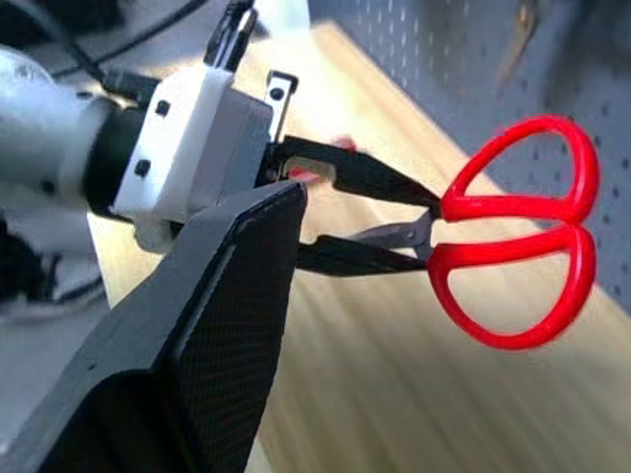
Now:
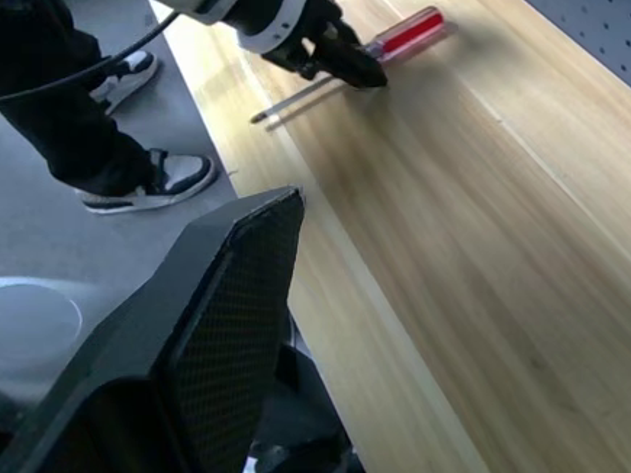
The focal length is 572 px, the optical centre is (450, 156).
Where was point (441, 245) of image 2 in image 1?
[342, 413]
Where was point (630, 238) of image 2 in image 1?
[546, 414]
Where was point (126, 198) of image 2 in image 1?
[0, 304]
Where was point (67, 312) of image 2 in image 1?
out of view
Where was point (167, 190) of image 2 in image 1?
[52, 298]
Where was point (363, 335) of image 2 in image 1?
out of view
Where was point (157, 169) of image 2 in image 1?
[44, 273]
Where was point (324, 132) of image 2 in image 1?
hidden
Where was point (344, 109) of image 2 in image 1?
hidden
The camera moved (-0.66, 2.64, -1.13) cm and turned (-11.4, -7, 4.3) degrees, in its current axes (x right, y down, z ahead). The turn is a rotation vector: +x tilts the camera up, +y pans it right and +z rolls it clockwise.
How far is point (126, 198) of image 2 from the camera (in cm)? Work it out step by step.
Same point in image 1: (0, 304)
Lens distortion: too large to triangulate
Depth: about 122.5 cm
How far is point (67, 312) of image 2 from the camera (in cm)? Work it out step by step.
Same point in image 1: out of view, so can't triangulate
Depth: about 35.0 cm
